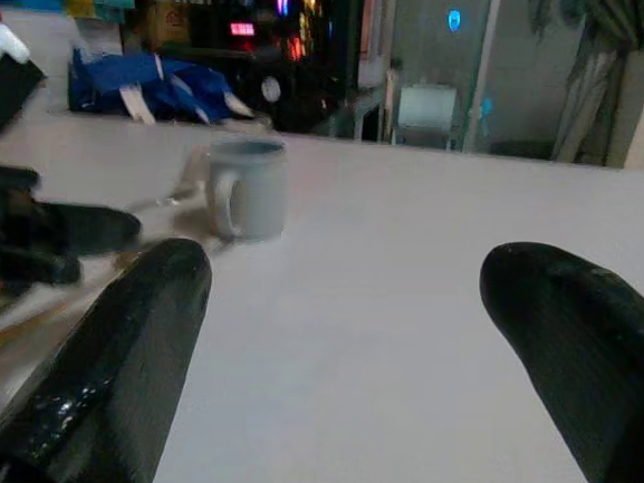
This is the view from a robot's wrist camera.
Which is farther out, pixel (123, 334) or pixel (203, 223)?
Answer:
Pixel (203, 223)
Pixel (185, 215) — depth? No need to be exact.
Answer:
0.46 m
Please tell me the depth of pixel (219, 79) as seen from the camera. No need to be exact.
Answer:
0.97 m
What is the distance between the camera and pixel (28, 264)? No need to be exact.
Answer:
0.21 m
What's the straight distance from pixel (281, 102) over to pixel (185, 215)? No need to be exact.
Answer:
0.67 m
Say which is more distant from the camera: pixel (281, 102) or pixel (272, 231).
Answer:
Pixel (281, 102)
